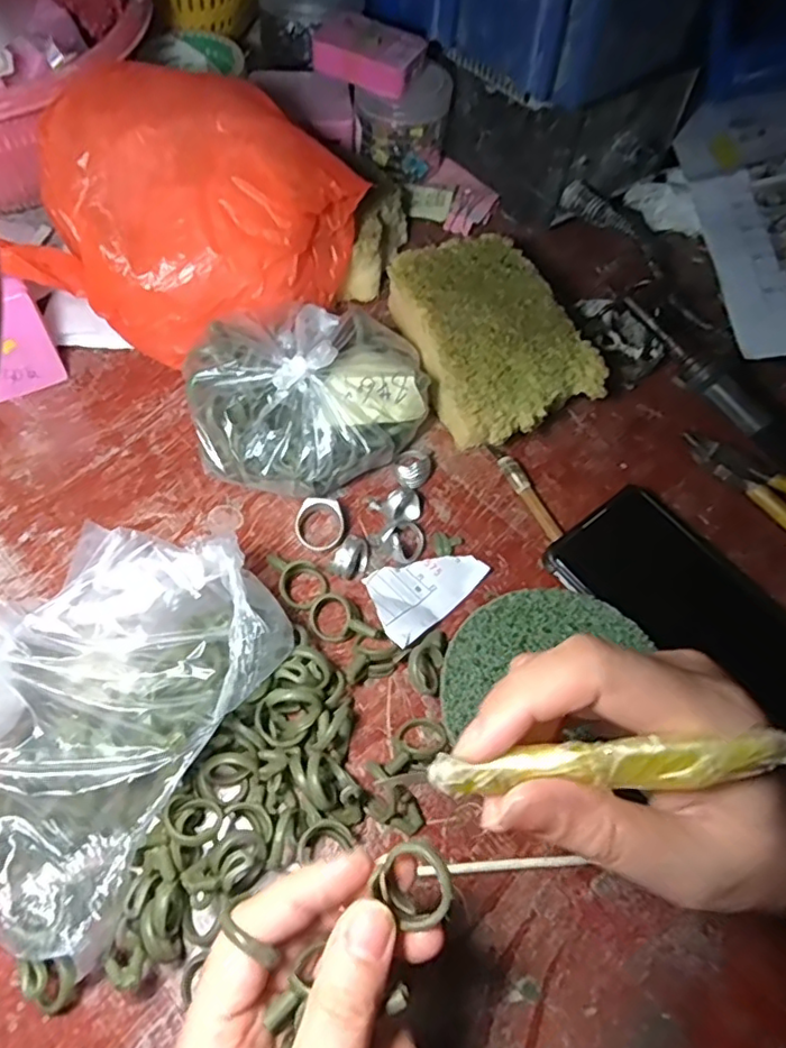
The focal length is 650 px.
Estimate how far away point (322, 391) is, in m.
0.34
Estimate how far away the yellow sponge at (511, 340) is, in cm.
40.7
